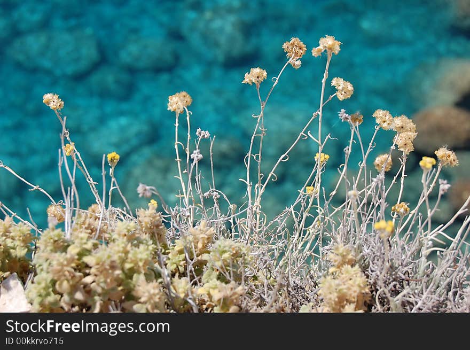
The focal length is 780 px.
- Could you tell me whether the flower head at pixel (294, 51) would fit into a gap 0.4 inches wide? (yes/no)
- no
- How long is the dry seed head at pixel (327, 46), measured along its longest visible side (inches)? Roughly is fine. Say it as you would aloud.
- one inch
- Depth of the dry seed head at pixel (327, 46) from the viewer (inches)? Roughly is fine. Say it as you would aloud.
- twenty-eight inches
